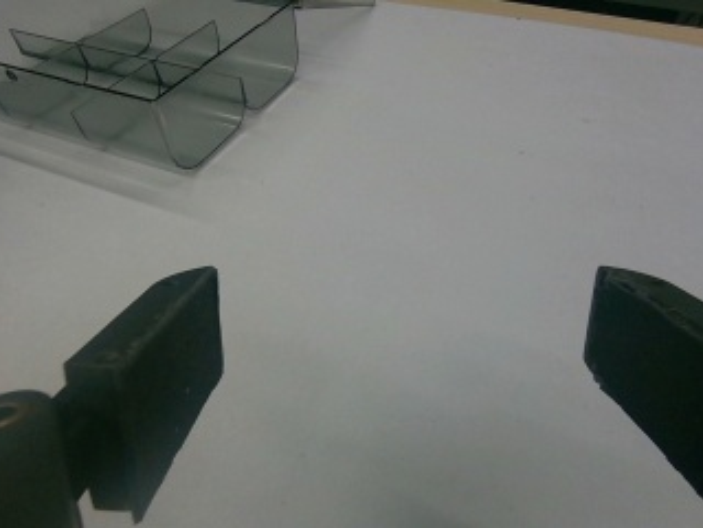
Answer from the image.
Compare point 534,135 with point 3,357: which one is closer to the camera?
Point 3,357.
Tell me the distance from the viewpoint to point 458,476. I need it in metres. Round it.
~0.14 metres.
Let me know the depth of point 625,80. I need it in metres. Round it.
~0.30 metres.
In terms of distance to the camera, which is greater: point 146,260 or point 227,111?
Point 227,111.
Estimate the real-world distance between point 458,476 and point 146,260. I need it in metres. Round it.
~0.15 metres.
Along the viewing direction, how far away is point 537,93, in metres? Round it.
~0.29 metres.
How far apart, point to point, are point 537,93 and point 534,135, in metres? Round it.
~0.05 metres.
